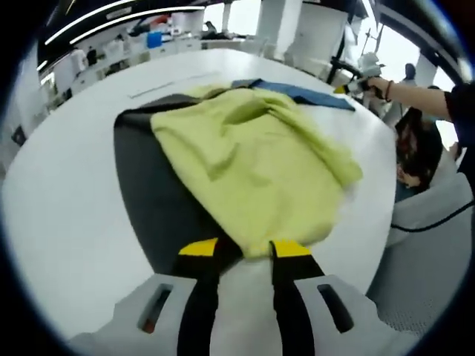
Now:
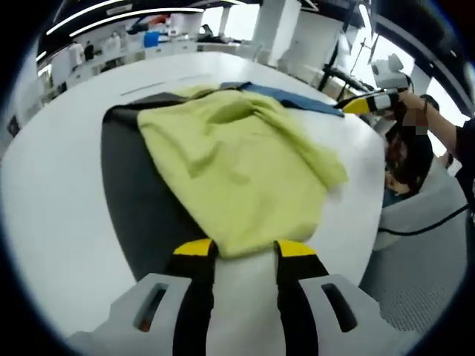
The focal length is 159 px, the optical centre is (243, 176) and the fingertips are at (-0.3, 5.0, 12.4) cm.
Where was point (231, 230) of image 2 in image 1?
[252, 233]
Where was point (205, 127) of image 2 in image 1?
[220, 128]
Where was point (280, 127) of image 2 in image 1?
[294, 125]
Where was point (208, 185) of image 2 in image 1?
[229, 187]
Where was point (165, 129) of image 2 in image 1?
[181, 132]
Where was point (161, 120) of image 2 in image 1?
[175, 123]
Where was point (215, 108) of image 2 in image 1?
[229, 108]
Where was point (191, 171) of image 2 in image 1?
[211, 174]
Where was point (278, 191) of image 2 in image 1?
[296, 191]
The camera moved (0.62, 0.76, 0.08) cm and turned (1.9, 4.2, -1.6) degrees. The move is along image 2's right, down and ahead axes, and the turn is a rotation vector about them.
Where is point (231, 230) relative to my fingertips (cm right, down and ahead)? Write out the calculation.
Same point in image 1: (252, 233)
Lens distortion: small
Corrected for the turn = (252, 233) rotated by (-1.9, -4.2, 1.6) degrees = (239, 239)
Shift in y = 239 - 230 = 9 px, too small to triangulate
Depth: about 13.2 cm
Right of the camera: about -1.1 cm
Down from the camera: about 4.6 cm
Offset = (right, down, depth) - fingertips = (-1.1, 4.6, 13.2) - (-0.3, 5.0, 12.4) = (-0.8, -0.4, 0.8) cm
Would closing now pinch that exact spot? maybe
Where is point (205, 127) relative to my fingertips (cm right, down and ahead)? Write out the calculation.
Same point in image 1: (220, 128)
Lens distortion: small
Corrected for the turn = (220, 128) rotated by (-1.9, -4.2, 1.6) degrees = (210, 132)
Shift in x = 210 - 205 = 5 px, too small to triangulate
Depth: about 21.8 cm
Right of the camera: about -5.6 cm
Down from the camera: about -7.2 cm
Offset = (right, down, depth) - fingertips = (-5.6, -7.2, 21.8) - (-0.3, 5.0, 12.4) = (-5.3, -12.2, 9.4) cm
Would closing now pinch that exact spot? no
